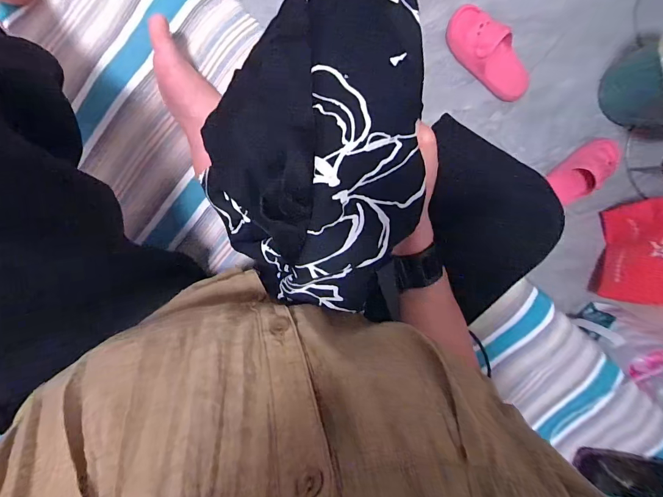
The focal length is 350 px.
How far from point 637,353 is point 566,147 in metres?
0.602

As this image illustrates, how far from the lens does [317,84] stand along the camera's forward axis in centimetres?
21.7

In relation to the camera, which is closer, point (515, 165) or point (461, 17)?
point (515, 165)

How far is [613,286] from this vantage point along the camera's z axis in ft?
3.730

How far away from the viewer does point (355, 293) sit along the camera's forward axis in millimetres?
285

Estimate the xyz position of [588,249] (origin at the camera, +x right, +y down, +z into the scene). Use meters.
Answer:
(0.816, -0.001, 1.169)

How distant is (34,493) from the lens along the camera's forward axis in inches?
6.38

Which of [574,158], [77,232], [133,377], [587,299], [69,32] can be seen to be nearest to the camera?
[133,377]

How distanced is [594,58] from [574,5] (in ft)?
0.488

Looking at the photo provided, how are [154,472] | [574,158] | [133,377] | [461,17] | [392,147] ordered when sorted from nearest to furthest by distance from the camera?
1. [154,472]
2. [133,377]
3. [392,147]
4. [461,17]
5. [574,158]

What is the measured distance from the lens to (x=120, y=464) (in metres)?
0.160

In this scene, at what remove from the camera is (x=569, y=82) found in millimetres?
1000

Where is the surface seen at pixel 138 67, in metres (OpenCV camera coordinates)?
(-0.252, -0.235, 0.435)

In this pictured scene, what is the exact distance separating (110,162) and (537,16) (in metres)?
1.123

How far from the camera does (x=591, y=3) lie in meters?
0.914

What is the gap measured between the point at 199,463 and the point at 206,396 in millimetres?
31

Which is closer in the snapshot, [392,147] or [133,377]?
[133,377]

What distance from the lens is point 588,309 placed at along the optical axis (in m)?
1.240

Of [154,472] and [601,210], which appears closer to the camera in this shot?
[154,472]

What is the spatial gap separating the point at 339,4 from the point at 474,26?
2.822ft

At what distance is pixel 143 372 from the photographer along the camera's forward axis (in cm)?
19.4

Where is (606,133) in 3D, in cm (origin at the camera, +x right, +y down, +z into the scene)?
(78.0, -33.1, 103.3)

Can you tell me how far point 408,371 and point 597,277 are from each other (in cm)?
123.3
